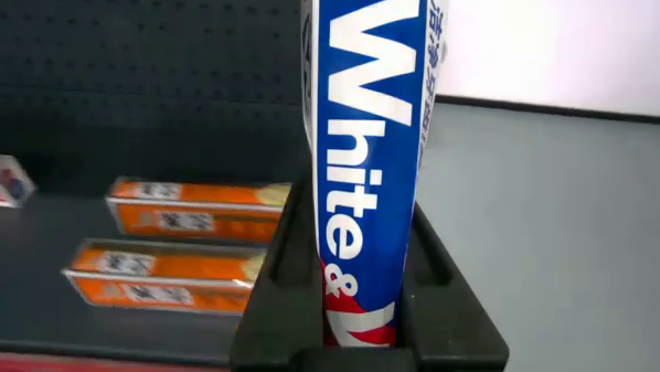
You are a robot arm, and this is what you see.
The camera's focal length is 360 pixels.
the surface at (65, 14) observed depth (millimetres): 365
depth of the surface at (278, 191) (millimetres): 326
the surface at (210, 312) z distance from camera (millimetres): 281
camera depth of the surface at (13, 108) (millimetres): 443
farther of the surface at (78, 20) and the surface at (130, 134): surface at (130, 134)
the surface at (78, 20) → the surface at (65, 14) length (millimetres): 12
